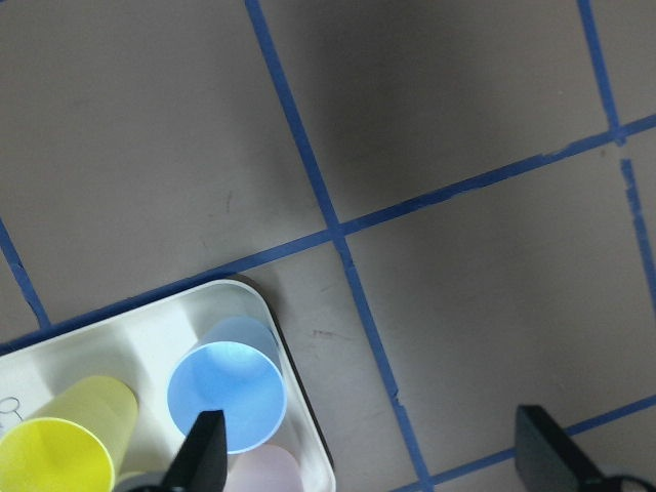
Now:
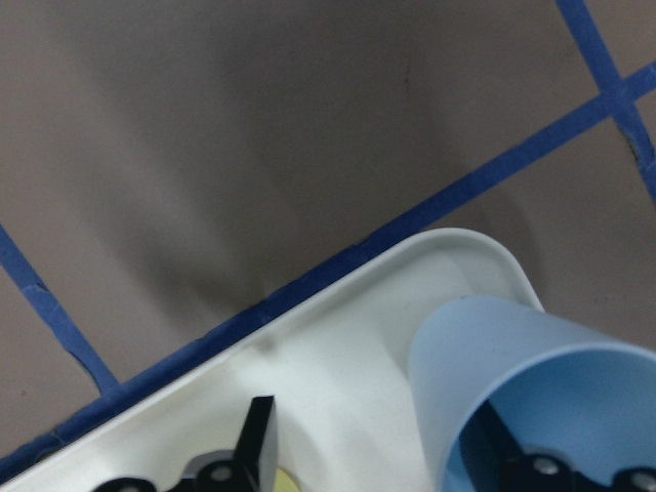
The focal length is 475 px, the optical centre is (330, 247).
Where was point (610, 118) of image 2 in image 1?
[331, 241]
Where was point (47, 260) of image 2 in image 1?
[26, 253]
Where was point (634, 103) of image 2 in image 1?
[344, 236]
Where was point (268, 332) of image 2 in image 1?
[133, 313]
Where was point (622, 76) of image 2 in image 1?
[340, 222]
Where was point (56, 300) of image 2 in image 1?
[26, 274]
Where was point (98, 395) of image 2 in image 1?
[38, 327]
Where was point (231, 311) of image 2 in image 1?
[117, 298]
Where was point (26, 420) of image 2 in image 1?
out of view
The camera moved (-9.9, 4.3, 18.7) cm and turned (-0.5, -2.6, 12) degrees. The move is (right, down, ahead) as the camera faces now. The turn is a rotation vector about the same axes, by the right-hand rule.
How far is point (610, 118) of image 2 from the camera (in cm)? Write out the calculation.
In image 1: (331, 241)
Lens distortion: small
Without the rotation = (331, 241) rotated by (0.5, 2.6, -12) degrees = (351, 235)
Disparity in x = 351 - 610 = -259 px
Pixels from centre = 351 - 330 = 21 px
Depth = (focal length × move right - pixels from centre × move ahead) / disparity = (475 × (-9.9) - 21 × 18.7) / (-259) = (-4702.5 - 392.7) / (-259) = -5095.2 / (-259) = 19.7 cm
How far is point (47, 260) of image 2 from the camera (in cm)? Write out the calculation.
In image 1: (26, 253)
Lens distortion: small
Without the rotation = (26, 253) rotated by (0.5, 2.6, -12) degrees = (63, 308)
Disparity in y = 308 - 260 = 48 px
Pixels from centre = 308 - 247 = 61 px
Depth = (focal length × move down - pixels from centre × move ahead) / disparity = (475 × 4.3 - 61 × 18.7) / 48 = (2042.5 - 1140.7) / 48 = 901.8 / 48 = 18.8 cm
